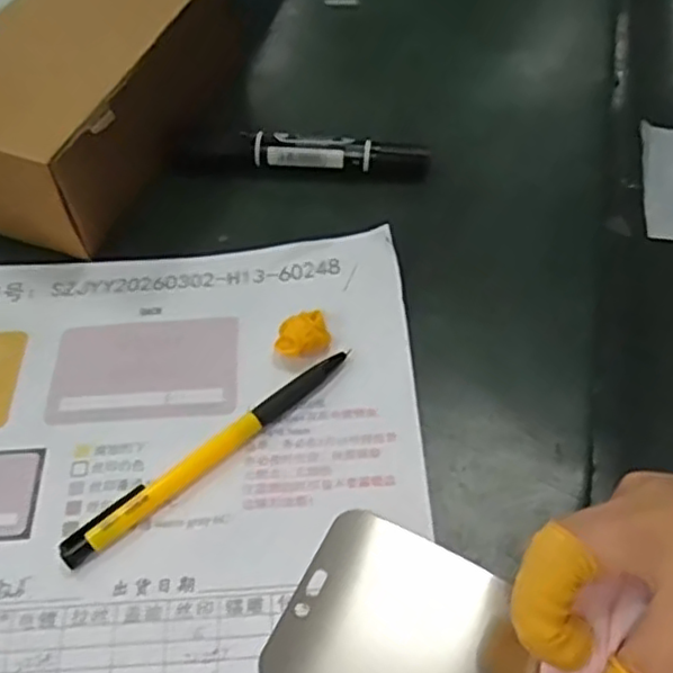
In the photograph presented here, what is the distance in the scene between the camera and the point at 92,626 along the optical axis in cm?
26.9

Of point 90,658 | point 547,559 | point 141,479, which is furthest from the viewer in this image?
point 141,479

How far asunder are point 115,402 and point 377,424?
11.7cm

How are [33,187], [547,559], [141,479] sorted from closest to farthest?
[547,559], [141,479], [33,187]

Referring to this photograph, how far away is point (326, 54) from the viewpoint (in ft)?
1.57

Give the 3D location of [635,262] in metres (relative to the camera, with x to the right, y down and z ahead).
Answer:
(0.156, -0.038, 0.379)

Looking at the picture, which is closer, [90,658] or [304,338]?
[90,658]

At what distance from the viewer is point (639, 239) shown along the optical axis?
0.39 metres

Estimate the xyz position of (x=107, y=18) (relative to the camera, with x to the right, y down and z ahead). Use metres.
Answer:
(-0.123, -0.171, 0.392)

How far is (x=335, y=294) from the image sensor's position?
35.5cm

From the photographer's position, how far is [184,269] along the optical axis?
0.37m

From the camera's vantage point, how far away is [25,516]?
0.969 ft

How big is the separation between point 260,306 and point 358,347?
0.05 meters

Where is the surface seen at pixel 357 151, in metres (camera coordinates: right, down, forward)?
(0.011, -0.100, 0.395)

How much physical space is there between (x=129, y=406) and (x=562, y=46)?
367mm

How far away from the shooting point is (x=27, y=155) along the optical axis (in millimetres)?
322

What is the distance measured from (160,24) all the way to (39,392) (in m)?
0.20

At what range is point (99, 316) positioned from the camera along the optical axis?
353 millimetres

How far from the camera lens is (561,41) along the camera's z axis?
1.596 feet

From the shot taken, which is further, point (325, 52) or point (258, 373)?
point (325, 52)

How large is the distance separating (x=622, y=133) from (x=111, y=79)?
290mm

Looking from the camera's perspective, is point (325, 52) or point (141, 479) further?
point (325, 52)

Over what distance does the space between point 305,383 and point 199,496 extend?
6.6 cm
